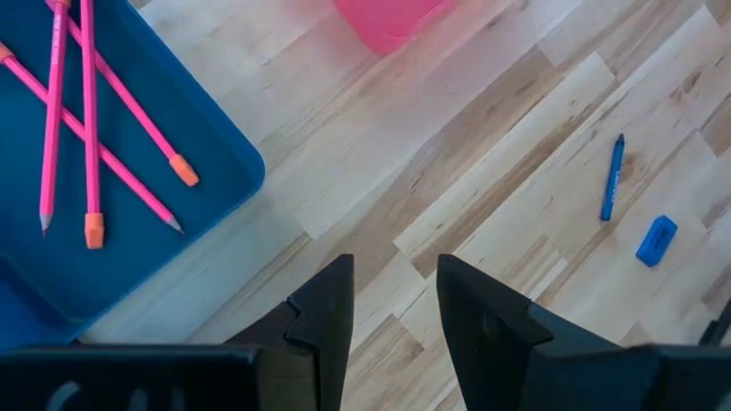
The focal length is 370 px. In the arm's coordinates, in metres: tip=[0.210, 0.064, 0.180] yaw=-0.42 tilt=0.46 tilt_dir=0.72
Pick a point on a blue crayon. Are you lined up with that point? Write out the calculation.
Blue crayon: pixel (612, 182)
Where the gripper would land: (332, 247)
Gap right in the picture ≈ 0.273 m
Gap up in the picture ≈ 0.061 m
Picture right, in the arm's axes = (cos(yaw), sin(yaw)) = (cos(-0.42), sin(-0.42)) = (0.913, -0.408)
Picture up, in the arm's axes = (-sin(yaw), cos(yaw)) = (0.408, 0.913)
Move = gap right × picture right + gap up × picture up = 0.273 × (0.913, -0.408) + 0.061 × (0.408, 0.913) = (0.274, -0.056) m
Goal = tip + move = (0.210, 0.064) + (0.274, -0.056) = (0.484, 0.008) m
Length of the move = √(0.274² + (-0.056)²) = 0.280 m
Lined up (within 0.02 m)? 0.280 ≥ 0.02, so no
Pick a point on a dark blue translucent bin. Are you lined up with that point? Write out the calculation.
Dark blue translucent bin: pixel (64, 281)
Where the gripper would land: (332, 247)
Gap right in the picture ≈ -0.193 m
Gap up in the picture ≈ -0.022 m
Picture right, in the arm's axes = (cos(yaw), sin(yaw)) = (cos(-0.42), sin(-0.42)) = (0.913, -0.408)
Picture up, in the arm's axes = (-sin(yaw), cos(yaw)) = (0.408, 0.913)
Move = gap right × picture right + gap up × picture up = -0.193 × (0.913, -0.408) + (-0.022) × (0.408, 0.913) = (-0.185, 0.059) m
Goal = tip + move = (0.210, 0.064) + (-0.185, 0.059) = (0.025, 0.123) m
Length of the move = √((-0.185)² + 0.059²) = 0.194 m
Lined up (within 0.02 m)? 0.194 ≥ 0.02, so no
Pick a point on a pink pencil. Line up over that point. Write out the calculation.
Pink pencil: pixel (43, 212)
Where the gripper would land: (332, 247)
Gap right in the picture ≈ -0.200 m
Gap up in the picture ≈ 0.027 m
Picture right, in the arm's axes = (cos(yaw), sin(yaw)) = (cos(-0.42), sin(-0.42)) = (0.913, -0.408)
Picture up, in the arm's axes = (-sin(yaw), cos(yaw)) = (0.408, 0.913)
Move = gap right × picture right + gap up × picture up = -0.200 × (0.913, -0.408) + 0.027 × (0.408, 0.913) = (-0.172, 0.106) m
Goal = tip + move = (0.210, 0.064) + (-0.172, 0.106) = (0.038, 0.170) m
Length of the move = √((-0.172)² + 0.106²) = 0.202 m
Lined up before moving (within 0.02 m)? 0.202 ≥ 0.02, so no
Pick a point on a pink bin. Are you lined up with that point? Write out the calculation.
Pink bin: pixel (386, 21)
Where the gripper would land: (332, 247)
Gap right in the picture ≈ 0.046 m
Gap up in the picture ≈ 0.197 m
Picture right, in the arm's axes = (cos(yaw), sin(yaw)) = (cos(-0.42), sin(-0.42)) = (0.913, -0.408)
Picture up, in the arm's axes = (-sin(yaw), cos(yaw)) = (0.408, 0.913)
Move = gap right × picture right + gap up × picture up = 0.046 × (0.913, -0.408) + 0.197 × (0.408, 0.913) = (0.122, 0.161) m
Goal = tip + move = (0.210, 0.064) + (0.122, 0.161) = (0.332, 0.225) m
Length of the move = √(0.122² + 0.161²) = 0.202 m
Lined up (within 0.02 m)? 0.202 ≥ 0.02, so no
